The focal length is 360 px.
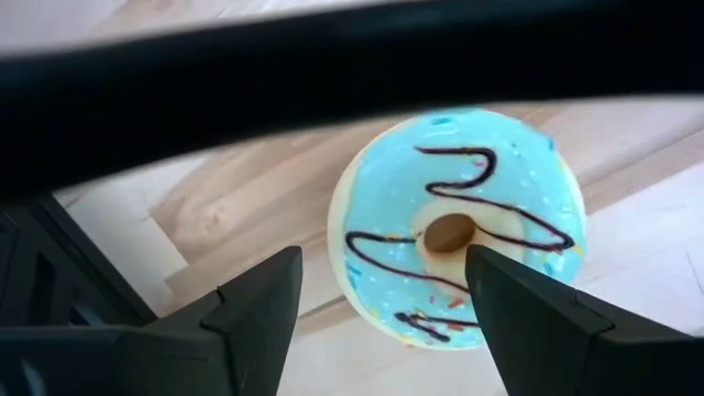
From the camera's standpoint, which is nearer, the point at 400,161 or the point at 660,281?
the point at 400,161

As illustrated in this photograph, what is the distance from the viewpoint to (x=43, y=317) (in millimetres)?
127

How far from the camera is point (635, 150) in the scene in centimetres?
12.1

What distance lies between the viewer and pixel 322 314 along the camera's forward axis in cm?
16.0

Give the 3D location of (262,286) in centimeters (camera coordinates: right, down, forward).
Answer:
(-2.0, 1.8, 7.6)

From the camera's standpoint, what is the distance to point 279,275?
83mm

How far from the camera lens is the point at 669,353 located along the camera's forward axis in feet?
0.147

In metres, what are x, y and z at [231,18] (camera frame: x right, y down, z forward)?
(-0.042, -0.062, 0.120)

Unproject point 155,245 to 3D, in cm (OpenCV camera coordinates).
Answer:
(-8.8, 2.0, 15.7)

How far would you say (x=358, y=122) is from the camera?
12.8 centimetres

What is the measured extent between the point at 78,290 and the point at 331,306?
0.334 ft

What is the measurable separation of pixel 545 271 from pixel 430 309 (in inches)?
1.54

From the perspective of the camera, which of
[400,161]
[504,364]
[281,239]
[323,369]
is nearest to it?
[504,364]

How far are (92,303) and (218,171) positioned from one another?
7.5 cm

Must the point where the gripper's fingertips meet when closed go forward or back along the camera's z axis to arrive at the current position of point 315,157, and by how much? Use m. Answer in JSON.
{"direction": "forward", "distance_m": 0.026}

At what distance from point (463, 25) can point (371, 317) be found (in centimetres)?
10.3

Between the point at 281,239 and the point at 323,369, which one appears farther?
the point at 323,369

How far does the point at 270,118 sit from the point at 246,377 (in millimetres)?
90

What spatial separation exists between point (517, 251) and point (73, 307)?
16.5cm

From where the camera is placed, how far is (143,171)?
145 millimetres

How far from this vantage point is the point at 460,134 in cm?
10.2

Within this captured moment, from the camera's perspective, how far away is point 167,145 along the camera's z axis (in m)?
0.138

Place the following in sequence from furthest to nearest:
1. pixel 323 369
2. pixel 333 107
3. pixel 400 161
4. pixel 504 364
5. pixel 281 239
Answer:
pixel 323 369, pixel 281 239, pixel 333 107, pixel 400 161, pixel 504 364

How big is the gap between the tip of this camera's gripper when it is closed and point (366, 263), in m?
0.012

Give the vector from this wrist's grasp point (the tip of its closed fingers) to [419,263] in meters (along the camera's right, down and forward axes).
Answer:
(0.012, 0.002, 0.009)

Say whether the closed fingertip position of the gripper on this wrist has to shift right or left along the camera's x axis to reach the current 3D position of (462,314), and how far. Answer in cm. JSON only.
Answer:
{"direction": "right", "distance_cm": 2.8}
